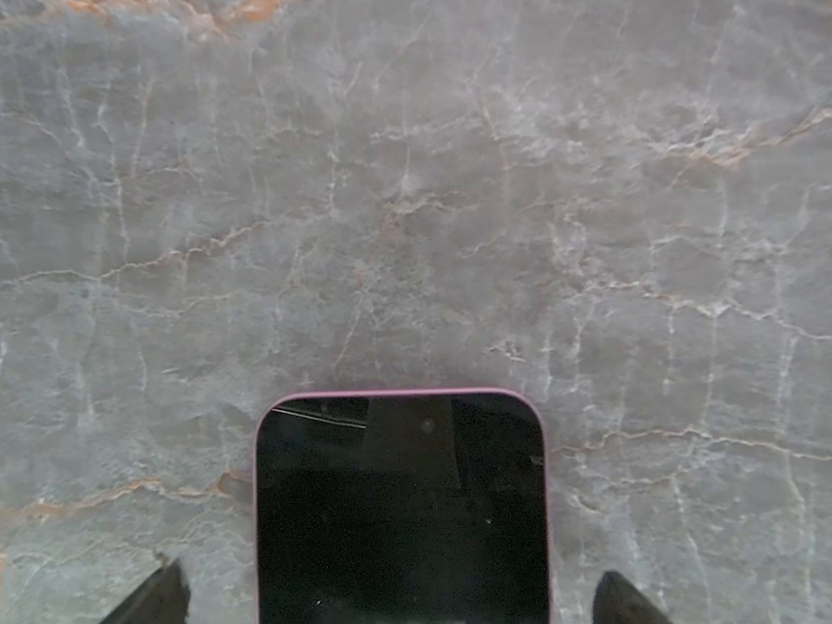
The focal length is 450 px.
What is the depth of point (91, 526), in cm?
12.0
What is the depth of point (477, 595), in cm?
10.9
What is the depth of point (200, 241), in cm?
12.3
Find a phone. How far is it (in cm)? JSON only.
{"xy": [400, 483], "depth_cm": 11.0}
